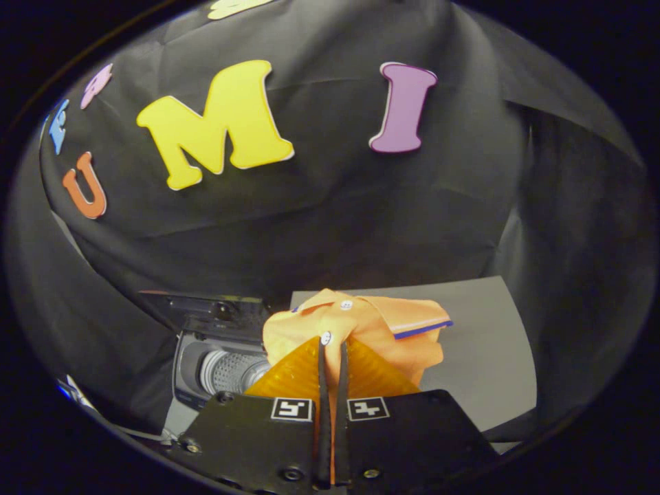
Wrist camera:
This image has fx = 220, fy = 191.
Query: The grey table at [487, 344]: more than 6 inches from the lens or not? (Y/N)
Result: Y
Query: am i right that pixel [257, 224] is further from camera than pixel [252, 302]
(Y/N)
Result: Y
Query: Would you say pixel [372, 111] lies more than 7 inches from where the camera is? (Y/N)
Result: Y
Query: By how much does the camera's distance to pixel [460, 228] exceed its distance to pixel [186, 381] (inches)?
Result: Approximately 8.6 inches
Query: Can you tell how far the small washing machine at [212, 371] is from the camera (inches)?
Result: Approximately 19.6 inches
